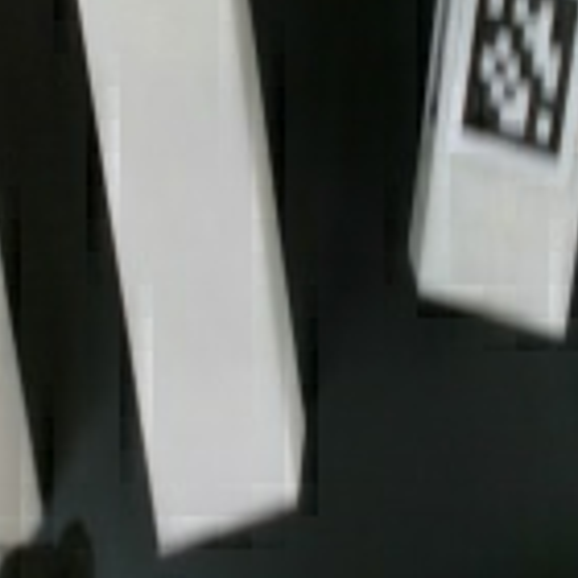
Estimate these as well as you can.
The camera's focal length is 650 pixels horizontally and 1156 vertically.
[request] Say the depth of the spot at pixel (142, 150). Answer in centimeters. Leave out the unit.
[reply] 13.5
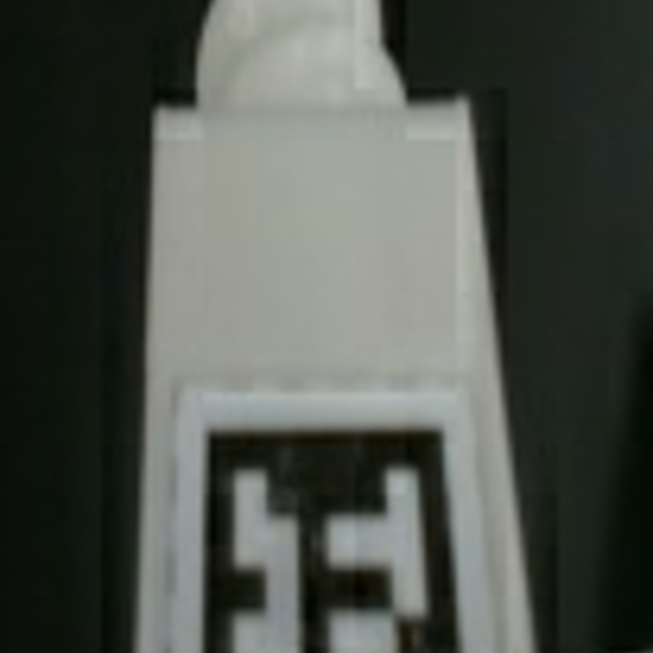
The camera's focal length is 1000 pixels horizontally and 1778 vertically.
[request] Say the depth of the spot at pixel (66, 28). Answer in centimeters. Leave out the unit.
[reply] 19.6
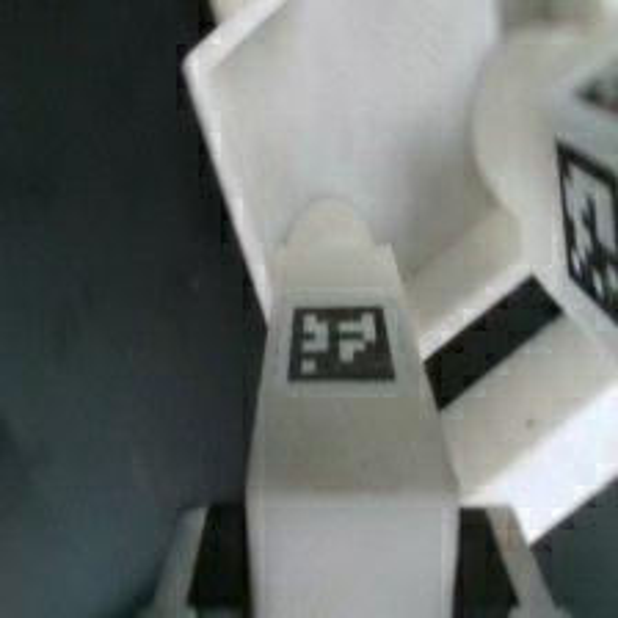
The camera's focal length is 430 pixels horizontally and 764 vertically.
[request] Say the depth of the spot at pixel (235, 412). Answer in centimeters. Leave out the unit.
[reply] 16.1
